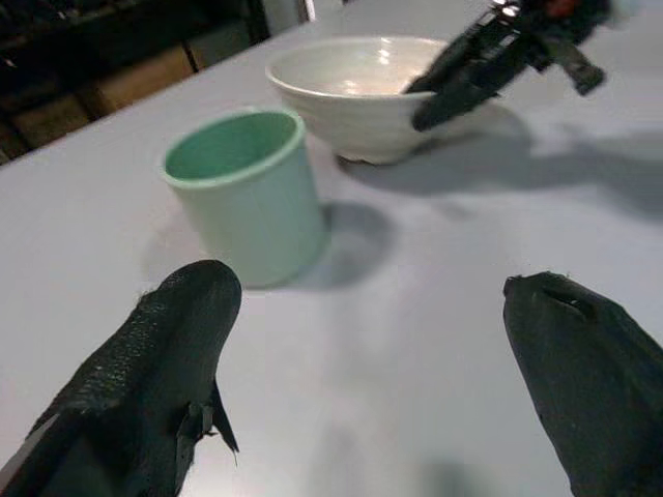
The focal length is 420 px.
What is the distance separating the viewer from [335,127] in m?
0.29

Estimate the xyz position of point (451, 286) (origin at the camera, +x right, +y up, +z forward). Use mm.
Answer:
(65, -20, 237)

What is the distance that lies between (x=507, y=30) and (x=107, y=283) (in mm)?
305

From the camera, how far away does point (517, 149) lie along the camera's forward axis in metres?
0.32

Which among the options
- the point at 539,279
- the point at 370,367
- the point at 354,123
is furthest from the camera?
the point at 354,123

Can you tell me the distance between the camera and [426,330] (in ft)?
0.72

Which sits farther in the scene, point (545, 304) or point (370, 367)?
point (370, 367)

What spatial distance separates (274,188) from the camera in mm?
226

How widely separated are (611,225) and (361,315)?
0.508 ft

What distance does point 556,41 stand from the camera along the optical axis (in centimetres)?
21.4

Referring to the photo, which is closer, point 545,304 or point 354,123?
point 545,304

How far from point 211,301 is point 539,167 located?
0.921ft

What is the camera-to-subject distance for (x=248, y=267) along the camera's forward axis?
249 mm

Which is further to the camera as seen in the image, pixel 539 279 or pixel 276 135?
pixel 276 135

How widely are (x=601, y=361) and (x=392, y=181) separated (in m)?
0.26

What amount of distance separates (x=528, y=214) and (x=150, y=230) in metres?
0.28

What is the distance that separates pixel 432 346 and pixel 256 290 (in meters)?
0.11

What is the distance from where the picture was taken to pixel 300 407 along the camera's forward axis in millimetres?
203

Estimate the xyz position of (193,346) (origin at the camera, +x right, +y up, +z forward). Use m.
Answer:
(-0.025, -0.017, 0.075)

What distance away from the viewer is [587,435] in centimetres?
7.2

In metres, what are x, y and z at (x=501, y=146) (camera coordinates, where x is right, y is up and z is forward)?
(0.128, 0.080, 0.323)

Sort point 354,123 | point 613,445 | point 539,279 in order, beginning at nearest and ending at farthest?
point 613,445, point 539,279, point 354,123

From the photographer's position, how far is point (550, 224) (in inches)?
10.03
